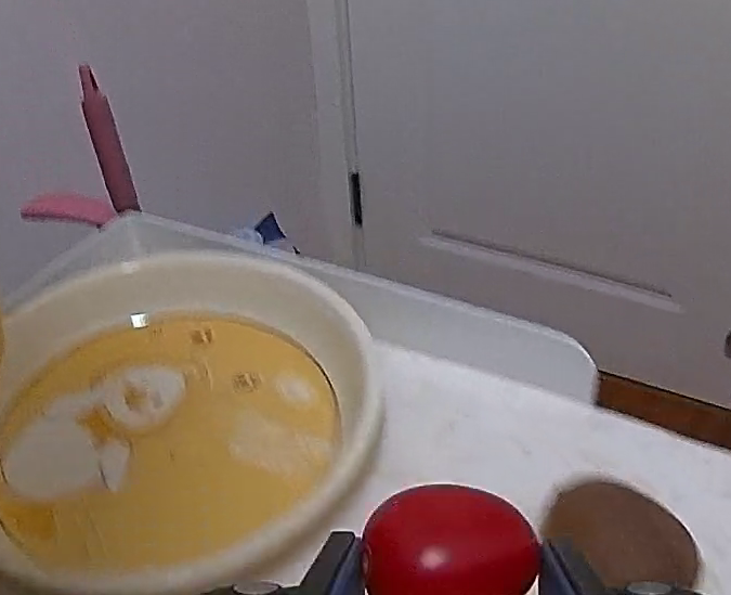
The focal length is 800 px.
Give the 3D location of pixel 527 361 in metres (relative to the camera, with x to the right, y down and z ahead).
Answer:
(0.072, 0.028, 0.353)

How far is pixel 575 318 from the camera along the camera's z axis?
4.639 feet

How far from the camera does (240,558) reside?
26.3 centimetres

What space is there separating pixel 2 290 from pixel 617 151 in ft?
2.959

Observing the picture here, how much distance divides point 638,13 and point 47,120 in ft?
2.645

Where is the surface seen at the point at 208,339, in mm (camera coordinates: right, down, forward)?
(-79, 20, 400)

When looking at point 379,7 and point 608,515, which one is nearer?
point 608,515

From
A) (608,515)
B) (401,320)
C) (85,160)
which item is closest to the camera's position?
(608,515)

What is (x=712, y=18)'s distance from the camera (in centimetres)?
100.6

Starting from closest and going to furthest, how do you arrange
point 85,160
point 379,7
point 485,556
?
point 485,556 → point 85,160 → point 379,7

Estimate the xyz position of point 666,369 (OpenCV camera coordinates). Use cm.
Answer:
(53.5, 12.3, 136.8)

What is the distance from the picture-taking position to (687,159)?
44.96 inches

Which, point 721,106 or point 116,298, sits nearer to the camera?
point 116,298

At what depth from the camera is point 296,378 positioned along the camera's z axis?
373mm

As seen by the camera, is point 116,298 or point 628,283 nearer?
point 116,298

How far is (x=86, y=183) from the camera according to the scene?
39.64 inches

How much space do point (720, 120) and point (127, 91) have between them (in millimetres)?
831

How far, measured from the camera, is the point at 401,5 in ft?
4.108

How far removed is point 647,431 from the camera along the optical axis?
13.18 inches

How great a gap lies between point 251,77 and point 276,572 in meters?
1.070

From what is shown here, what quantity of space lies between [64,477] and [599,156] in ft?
3.481

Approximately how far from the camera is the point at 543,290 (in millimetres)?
1417

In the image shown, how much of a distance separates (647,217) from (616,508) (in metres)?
1.044
